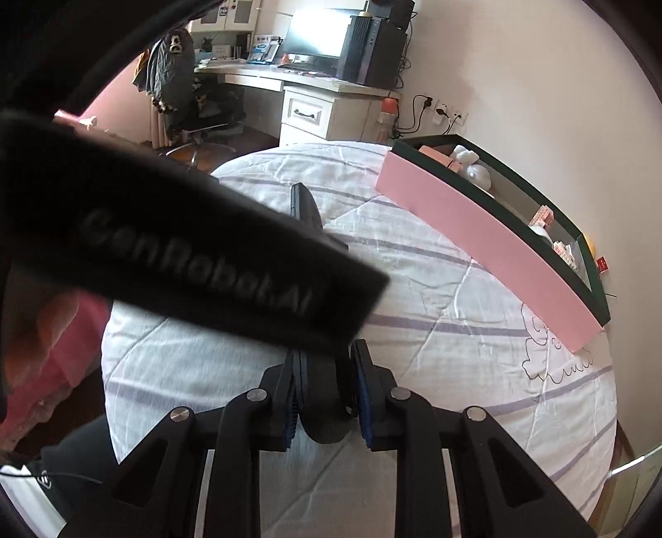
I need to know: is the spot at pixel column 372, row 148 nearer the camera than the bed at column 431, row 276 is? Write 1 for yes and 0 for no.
0
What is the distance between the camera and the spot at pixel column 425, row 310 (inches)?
6 inches
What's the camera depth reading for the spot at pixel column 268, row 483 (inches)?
3 inches
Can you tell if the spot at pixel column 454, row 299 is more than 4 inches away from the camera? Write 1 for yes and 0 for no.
1
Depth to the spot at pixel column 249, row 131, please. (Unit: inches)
77 inches
